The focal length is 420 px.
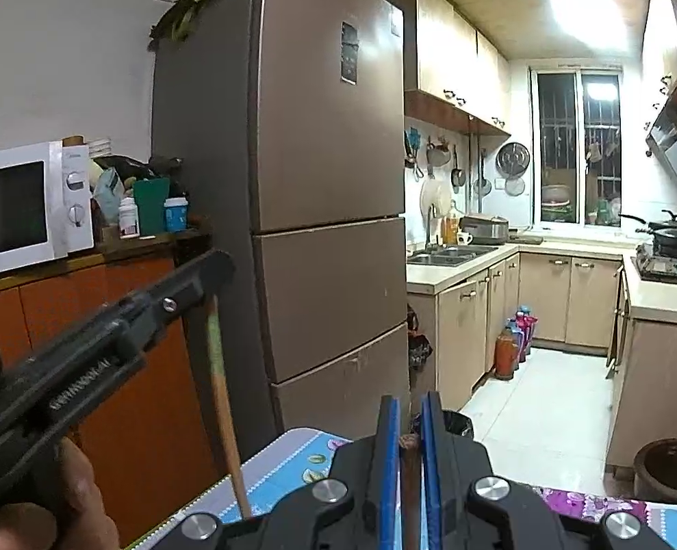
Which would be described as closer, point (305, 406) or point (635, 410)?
point (305, 406)

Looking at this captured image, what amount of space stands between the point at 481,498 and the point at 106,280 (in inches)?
38.18

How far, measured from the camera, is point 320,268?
1.033m

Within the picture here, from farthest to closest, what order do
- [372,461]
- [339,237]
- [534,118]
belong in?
[534,118]
[339,237]
[372,461]

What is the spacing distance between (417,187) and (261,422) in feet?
6.523

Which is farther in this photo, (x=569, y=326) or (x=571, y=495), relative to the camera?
(x=569, y=326)

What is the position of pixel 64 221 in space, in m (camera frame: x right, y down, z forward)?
(-0.563, -0.116, 0.715)

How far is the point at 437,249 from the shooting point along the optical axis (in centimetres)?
270.2

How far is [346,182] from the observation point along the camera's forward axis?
1073 millimetres

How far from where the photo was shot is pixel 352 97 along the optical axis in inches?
41.19

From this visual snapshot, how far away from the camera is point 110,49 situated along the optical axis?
1065mm

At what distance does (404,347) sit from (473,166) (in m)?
2.433

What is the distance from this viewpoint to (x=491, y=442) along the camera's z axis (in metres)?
1.826

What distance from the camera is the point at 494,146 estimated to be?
3.199 meters

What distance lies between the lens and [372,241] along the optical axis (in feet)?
3.874

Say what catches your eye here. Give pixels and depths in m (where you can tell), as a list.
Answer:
- tall brown fridge (327, 184): 1.022 m
- microwave (18, 206)

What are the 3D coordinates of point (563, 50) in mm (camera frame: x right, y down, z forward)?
(1638, -1794, 2571)

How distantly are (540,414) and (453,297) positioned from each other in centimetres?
88.2
